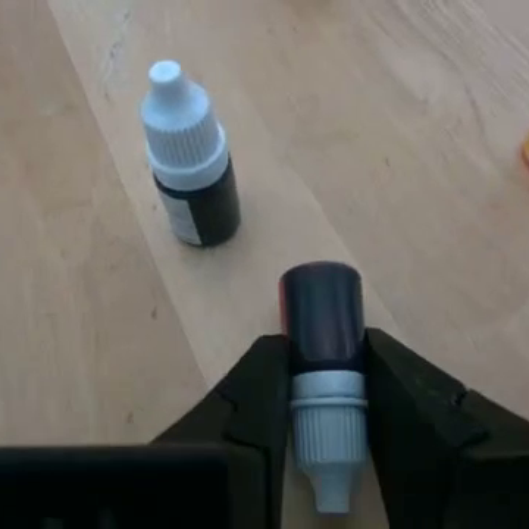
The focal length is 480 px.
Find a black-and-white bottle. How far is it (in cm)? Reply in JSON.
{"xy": [188, 149], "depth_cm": 9.2}
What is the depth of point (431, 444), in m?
0.066
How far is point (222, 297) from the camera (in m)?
0.106
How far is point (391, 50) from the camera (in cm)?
13.9
